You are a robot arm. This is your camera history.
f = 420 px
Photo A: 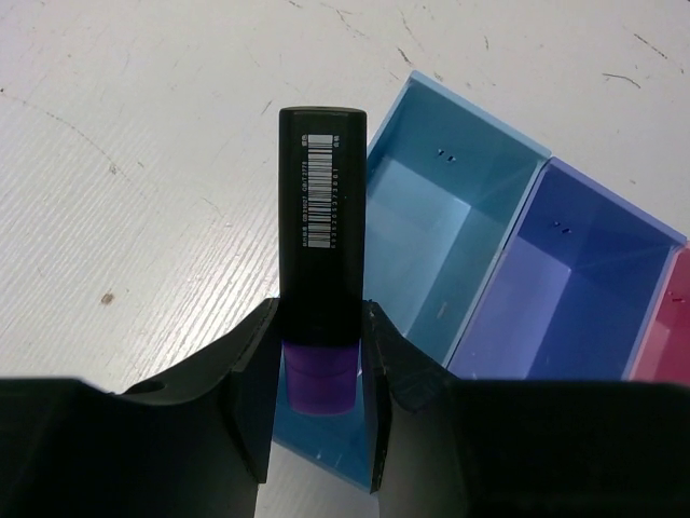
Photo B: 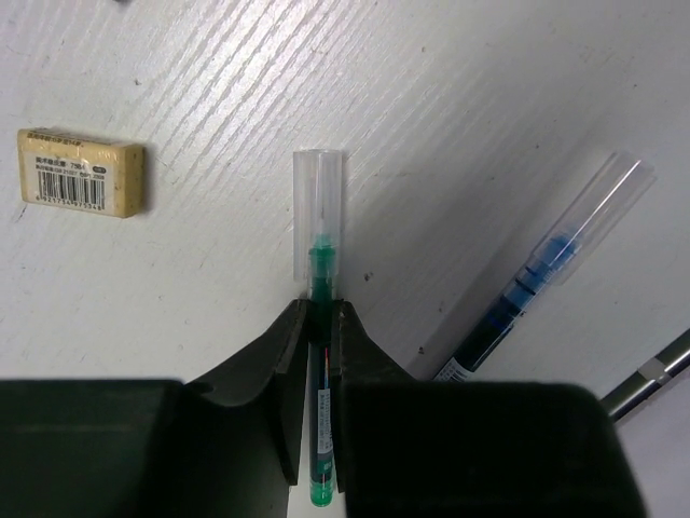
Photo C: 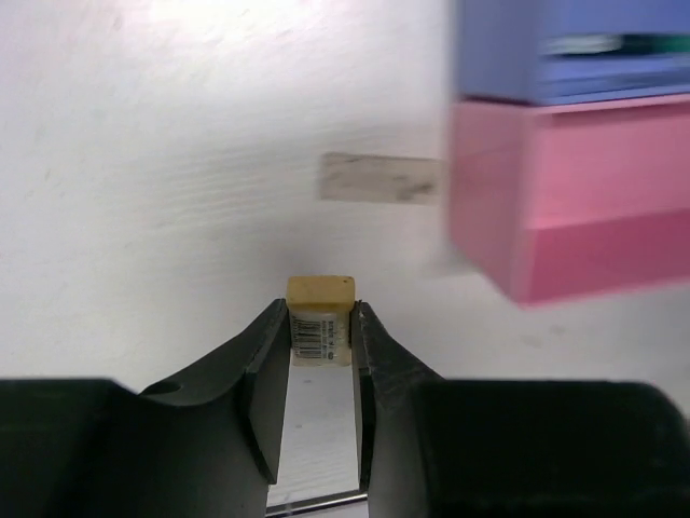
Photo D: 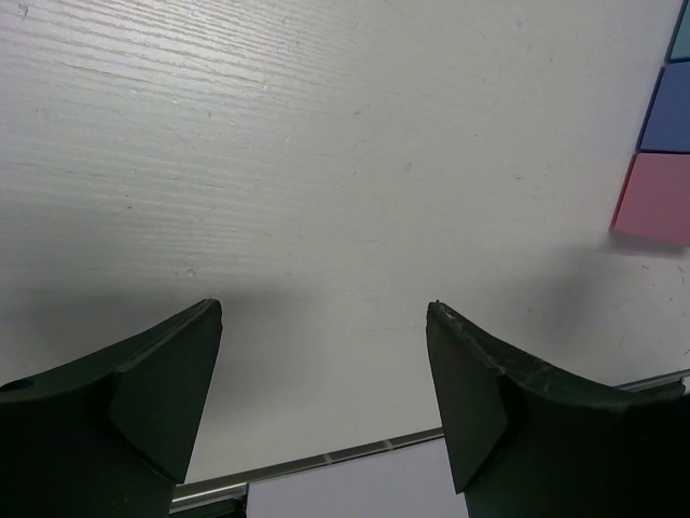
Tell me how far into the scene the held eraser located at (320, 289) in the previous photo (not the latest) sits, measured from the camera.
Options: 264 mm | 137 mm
137 mm
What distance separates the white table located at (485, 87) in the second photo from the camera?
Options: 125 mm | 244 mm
125 mm
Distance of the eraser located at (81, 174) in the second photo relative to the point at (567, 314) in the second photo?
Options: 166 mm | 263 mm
166 mm
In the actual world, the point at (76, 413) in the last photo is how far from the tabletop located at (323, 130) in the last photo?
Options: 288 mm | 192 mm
192 mm
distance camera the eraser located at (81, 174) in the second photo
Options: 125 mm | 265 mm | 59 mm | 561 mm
125 mm
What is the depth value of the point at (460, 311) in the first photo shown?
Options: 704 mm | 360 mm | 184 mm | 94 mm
184 mm
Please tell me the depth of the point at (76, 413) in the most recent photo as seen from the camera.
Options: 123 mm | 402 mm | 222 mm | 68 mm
68 mm
